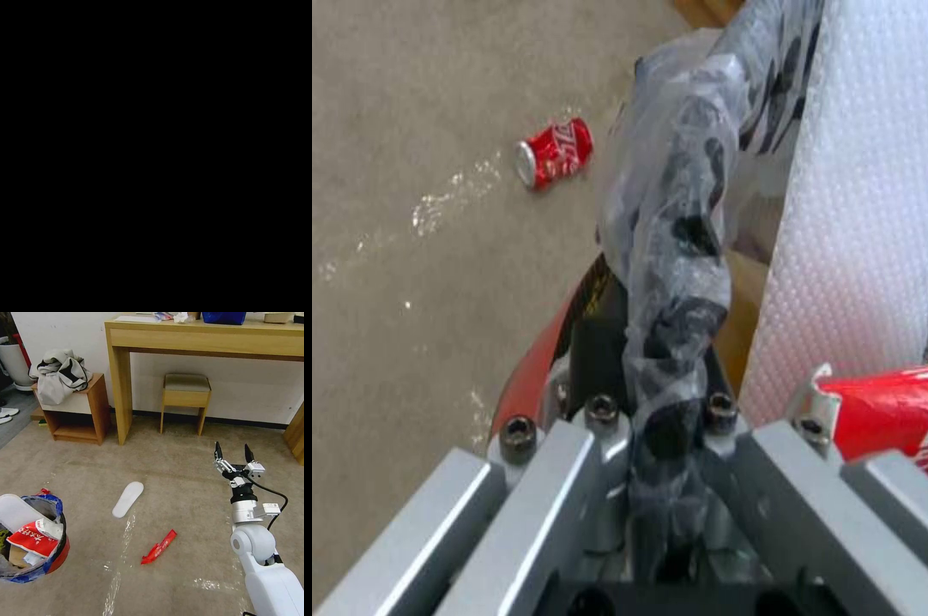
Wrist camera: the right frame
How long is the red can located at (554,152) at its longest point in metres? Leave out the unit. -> 0.126
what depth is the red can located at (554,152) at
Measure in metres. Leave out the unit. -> 0.653
